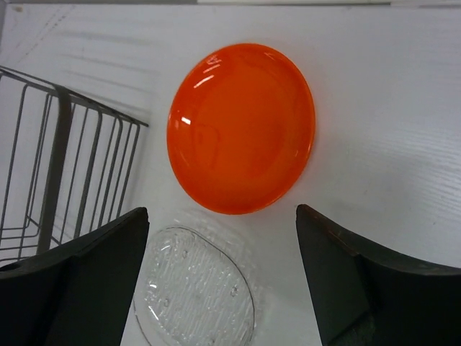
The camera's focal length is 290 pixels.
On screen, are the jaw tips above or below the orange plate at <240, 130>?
Below.
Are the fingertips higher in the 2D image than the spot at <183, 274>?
Yep.
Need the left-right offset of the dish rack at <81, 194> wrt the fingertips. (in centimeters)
20.7 to the left
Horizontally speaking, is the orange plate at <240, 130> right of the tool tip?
Yep.
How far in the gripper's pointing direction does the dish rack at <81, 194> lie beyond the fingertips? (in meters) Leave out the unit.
0.155
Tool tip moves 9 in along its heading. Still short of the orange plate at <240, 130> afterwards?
Nope.
